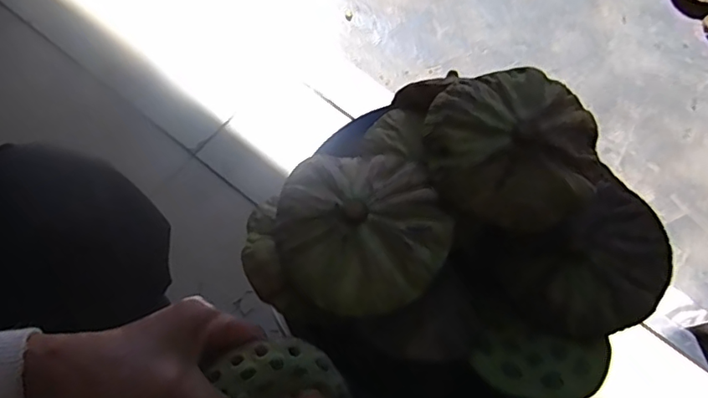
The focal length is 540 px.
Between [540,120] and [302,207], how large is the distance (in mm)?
177

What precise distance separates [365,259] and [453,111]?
0.401 ft

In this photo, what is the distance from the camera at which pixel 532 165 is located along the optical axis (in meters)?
0.366

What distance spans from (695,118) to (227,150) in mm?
811

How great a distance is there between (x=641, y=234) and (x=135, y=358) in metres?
0.356

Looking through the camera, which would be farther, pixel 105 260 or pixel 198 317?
pixel 105 260

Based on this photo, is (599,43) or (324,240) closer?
(324,240)

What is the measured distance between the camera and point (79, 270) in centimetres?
42.9

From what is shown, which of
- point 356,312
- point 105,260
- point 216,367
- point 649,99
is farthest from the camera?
point 649,99

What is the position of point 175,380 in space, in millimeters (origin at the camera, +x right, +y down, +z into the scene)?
(-97, 99, 293)

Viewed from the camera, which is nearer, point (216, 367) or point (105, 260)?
point (216, 367)

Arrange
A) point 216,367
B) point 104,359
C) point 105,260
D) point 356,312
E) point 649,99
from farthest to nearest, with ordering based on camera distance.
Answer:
point 649,99
point 105,260
point 356,312
point 216,367
point 104,359

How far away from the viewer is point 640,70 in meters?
0.982

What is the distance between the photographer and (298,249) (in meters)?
0.374

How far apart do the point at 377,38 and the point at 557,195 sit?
2.373 feet

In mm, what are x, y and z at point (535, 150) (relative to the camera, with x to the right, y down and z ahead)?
(123, -33, 367)

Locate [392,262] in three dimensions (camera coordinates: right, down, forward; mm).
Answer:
(26, 42, 359)

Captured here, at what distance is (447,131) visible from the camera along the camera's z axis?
37.9 centimetres

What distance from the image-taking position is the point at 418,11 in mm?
1054

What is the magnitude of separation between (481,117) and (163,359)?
25.6 cm

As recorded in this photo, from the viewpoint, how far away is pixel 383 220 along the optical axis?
1.205 feet

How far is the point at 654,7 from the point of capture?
104.7 centimetres

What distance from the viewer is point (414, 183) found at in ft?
1.262
